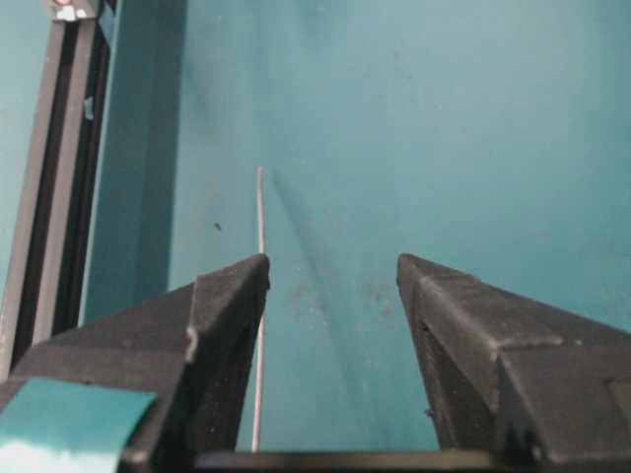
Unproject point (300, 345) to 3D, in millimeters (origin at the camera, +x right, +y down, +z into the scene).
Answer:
(-5, 39, 250)

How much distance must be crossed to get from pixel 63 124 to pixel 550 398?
0.760ft

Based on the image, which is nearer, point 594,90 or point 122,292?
point 122,292

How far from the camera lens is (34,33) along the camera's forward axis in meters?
0.315

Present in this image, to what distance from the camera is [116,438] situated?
6.7 cm

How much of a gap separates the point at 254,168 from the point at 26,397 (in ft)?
0.706

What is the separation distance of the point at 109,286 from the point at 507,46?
0.209m

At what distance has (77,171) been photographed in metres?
0.247

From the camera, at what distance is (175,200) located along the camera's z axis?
0.912ft

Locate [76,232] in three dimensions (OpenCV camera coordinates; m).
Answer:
(-0.090, -0.005, 0.244)

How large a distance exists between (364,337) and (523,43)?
160mm

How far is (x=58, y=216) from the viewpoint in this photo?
237mm

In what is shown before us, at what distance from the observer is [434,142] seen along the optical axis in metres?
0.281

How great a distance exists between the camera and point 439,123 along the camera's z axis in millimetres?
285

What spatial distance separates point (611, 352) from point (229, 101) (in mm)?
240

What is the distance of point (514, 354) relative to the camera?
0.083 meters

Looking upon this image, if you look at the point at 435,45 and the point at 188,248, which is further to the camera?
the point at 435,45

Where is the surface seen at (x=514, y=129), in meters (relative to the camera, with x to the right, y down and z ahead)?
(0.089, -0.051, 0.281)

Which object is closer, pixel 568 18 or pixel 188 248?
pixel 188 248

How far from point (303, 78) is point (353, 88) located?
0.95 inches

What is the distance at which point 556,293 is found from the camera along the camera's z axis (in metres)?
0.252
